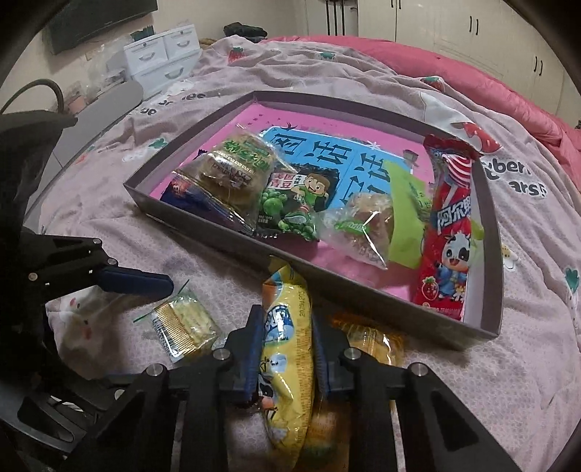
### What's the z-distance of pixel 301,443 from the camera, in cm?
7.0 cm

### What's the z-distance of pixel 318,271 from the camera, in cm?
10.5 cm

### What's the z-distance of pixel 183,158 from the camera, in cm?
21.4 cm

